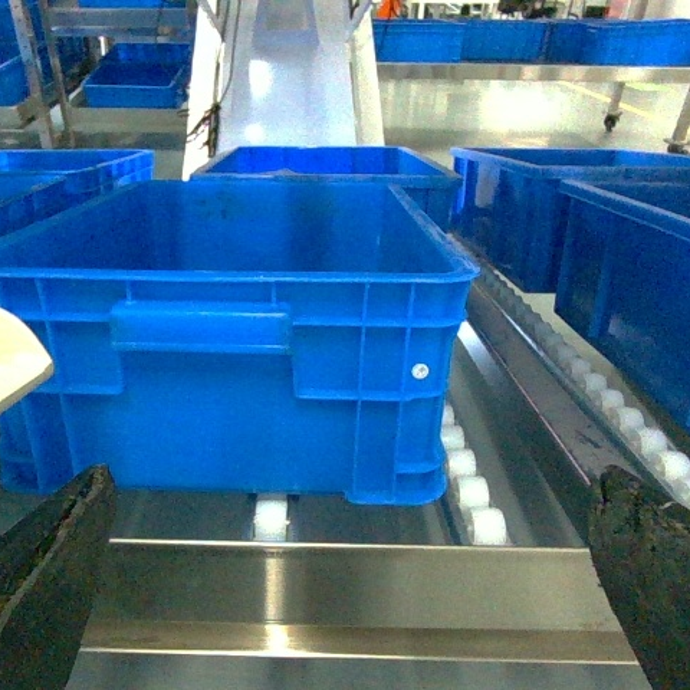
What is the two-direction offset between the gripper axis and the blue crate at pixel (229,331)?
4.7 centimeters to the left / 7.9 centimeters down
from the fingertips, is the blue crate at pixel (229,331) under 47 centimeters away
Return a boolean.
true
